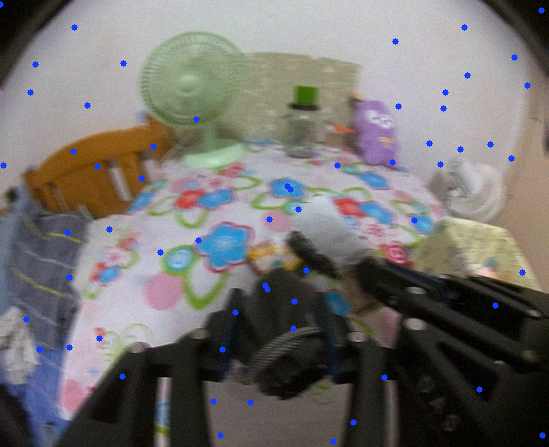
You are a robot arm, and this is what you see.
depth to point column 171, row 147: 55 centimeters
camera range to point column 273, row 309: 9 centimeters
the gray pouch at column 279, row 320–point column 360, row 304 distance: 6 centimeters
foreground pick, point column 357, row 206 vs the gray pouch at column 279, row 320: the gray pouch at column 279, row 320
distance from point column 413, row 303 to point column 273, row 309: 6 centimeters
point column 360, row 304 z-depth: 11 centimeters
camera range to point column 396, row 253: 29 centimeters
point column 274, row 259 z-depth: 24 centimeters
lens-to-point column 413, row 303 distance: 7 centimeters
